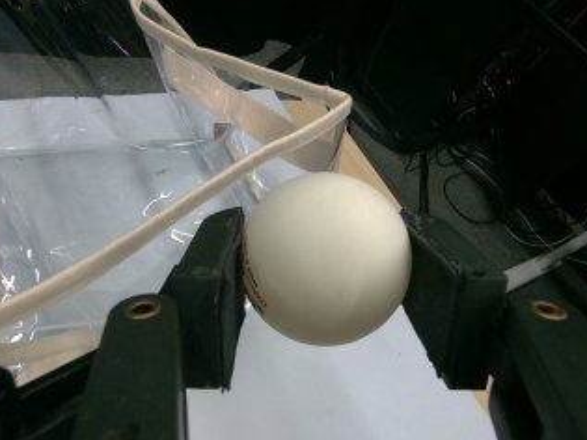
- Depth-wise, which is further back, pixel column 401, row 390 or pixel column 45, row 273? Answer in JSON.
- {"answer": "pixel column 401, row 390"}
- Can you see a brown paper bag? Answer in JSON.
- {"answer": false}
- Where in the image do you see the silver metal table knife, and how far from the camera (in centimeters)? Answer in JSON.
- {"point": null, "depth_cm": null}
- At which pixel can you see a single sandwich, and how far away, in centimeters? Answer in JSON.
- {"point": null, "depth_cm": null}
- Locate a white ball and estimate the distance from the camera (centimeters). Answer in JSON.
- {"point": [323, 258], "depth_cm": 8.3}
